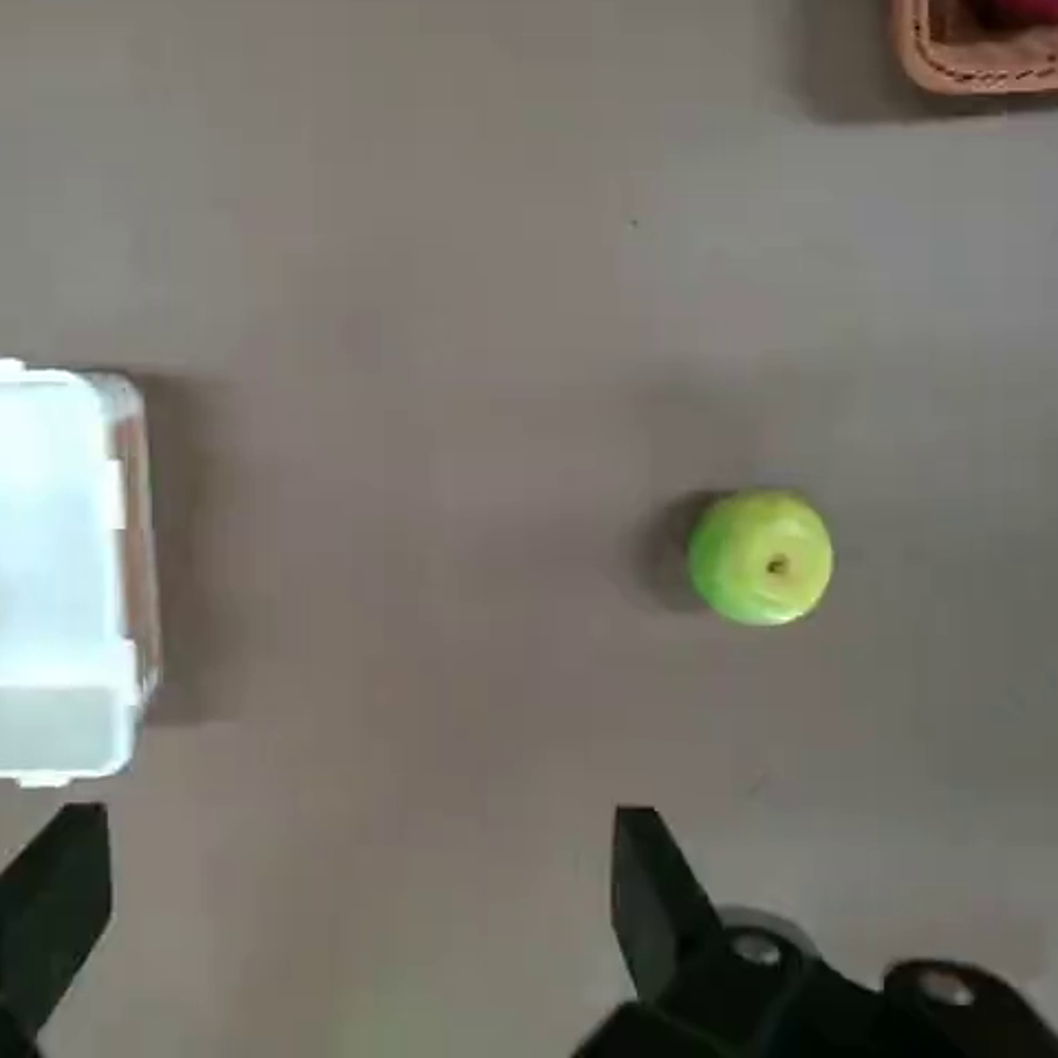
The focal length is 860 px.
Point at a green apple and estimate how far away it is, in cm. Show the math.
Pixel: (757, 549)
Edges: (688, 557), (832, 557)
Size in the image = 832 - 688 = 144 px
Real size ≈ 8.1 cm
Distance = focal length × real size / size in the image = 860 × 8.1 / 144 = 48.4 cm
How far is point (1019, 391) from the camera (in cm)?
54.1
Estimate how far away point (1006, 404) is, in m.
0.543
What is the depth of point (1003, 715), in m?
0.596
